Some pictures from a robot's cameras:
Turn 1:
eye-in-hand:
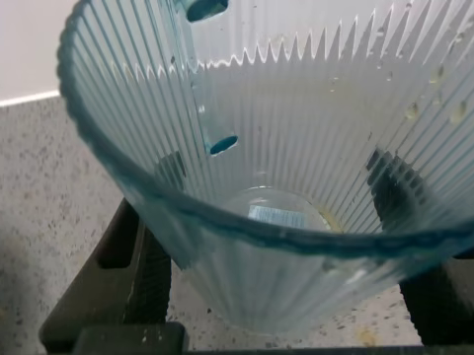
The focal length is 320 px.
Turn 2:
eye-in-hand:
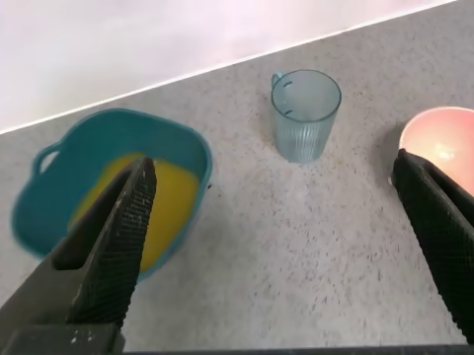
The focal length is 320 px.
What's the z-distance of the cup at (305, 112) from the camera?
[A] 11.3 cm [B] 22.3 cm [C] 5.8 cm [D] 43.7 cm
D
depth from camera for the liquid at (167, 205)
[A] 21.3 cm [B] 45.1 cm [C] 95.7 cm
B
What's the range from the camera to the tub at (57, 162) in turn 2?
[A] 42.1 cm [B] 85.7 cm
A
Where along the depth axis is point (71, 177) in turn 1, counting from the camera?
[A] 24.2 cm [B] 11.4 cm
A
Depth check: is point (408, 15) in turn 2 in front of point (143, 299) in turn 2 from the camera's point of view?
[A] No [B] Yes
A
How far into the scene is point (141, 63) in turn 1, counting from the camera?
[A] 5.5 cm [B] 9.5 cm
B
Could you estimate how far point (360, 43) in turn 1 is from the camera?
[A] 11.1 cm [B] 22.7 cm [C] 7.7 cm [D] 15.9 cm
A
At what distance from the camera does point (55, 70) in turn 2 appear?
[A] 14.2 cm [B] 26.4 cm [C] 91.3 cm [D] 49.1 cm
D
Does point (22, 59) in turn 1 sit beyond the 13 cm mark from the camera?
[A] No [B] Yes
B
